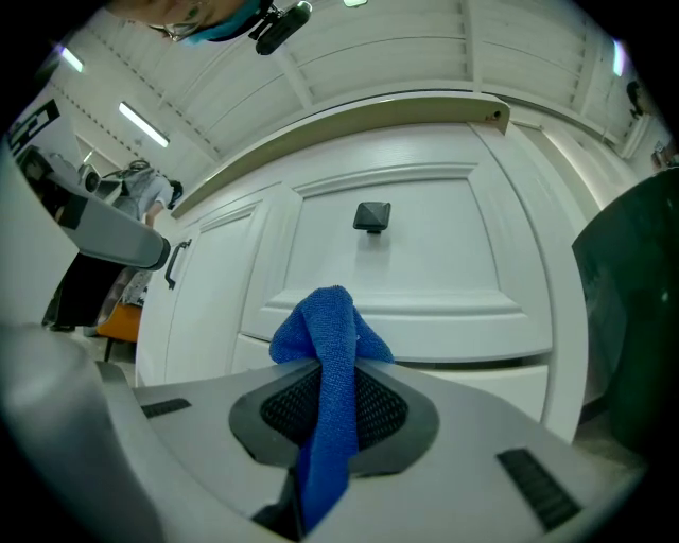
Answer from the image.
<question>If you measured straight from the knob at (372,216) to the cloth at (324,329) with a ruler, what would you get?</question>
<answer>Roughly 9.8 cm.</answer>
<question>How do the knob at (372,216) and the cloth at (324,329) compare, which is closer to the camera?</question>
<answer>It's the cloth.</answer>
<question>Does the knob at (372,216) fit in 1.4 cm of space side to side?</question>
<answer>No</answer>
